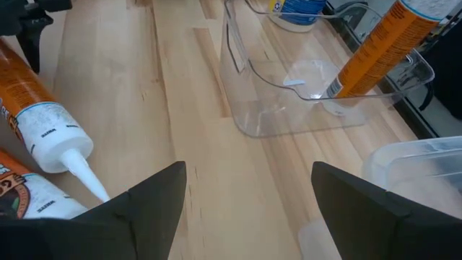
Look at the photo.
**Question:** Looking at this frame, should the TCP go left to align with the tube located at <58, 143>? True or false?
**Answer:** true

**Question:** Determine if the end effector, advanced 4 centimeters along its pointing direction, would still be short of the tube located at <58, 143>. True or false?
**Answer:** true

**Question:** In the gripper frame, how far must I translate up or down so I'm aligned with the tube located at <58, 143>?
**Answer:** down: 2.5 centimeters

